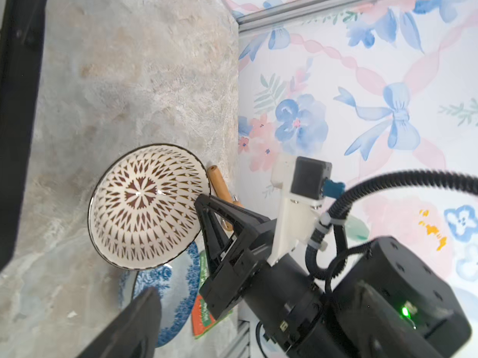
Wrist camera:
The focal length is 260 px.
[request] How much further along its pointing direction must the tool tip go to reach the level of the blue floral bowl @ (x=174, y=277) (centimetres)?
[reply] 17.8
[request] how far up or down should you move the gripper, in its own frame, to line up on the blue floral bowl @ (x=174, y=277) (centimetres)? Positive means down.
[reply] 21.6
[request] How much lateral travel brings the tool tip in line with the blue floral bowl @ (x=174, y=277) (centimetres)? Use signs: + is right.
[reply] -11.6
